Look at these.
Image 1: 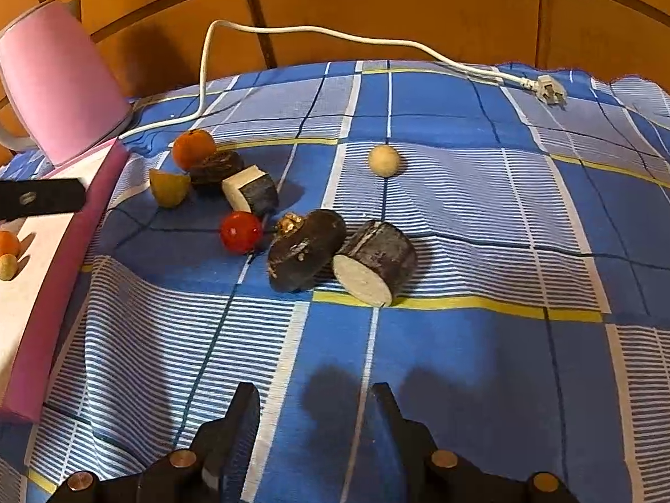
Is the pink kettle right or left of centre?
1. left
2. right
1
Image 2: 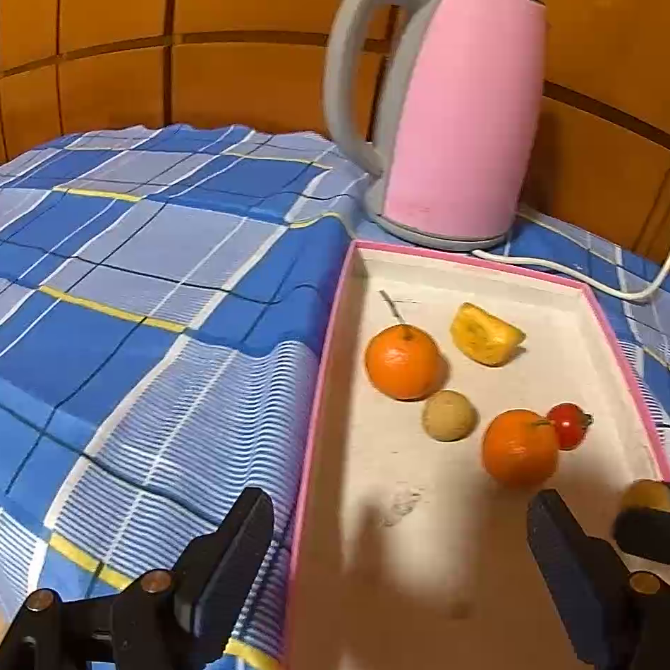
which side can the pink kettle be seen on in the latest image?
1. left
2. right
2
